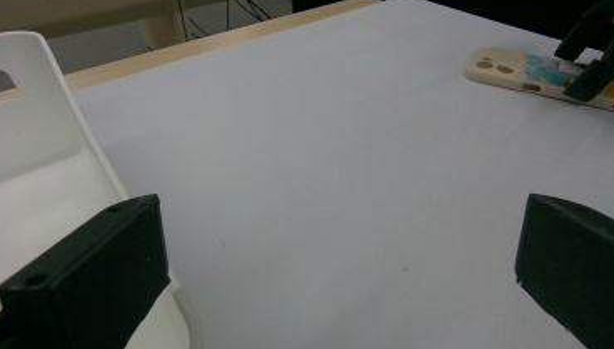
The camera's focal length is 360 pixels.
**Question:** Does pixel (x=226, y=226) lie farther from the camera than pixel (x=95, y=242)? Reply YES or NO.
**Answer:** YES.

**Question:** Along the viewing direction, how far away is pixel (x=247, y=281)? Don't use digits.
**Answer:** Twenty-one centimetres.

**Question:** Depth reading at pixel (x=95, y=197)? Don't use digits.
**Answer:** Twenty-six centimetres.

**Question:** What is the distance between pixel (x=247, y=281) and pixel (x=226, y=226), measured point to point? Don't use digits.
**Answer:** Five centimetres.

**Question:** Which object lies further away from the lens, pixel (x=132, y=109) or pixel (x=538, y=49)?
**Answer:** Pixel (x=538, y=49).

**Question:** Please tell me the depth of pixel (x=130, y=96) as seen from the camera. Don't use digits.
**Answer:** Thirty-seven centimetres.

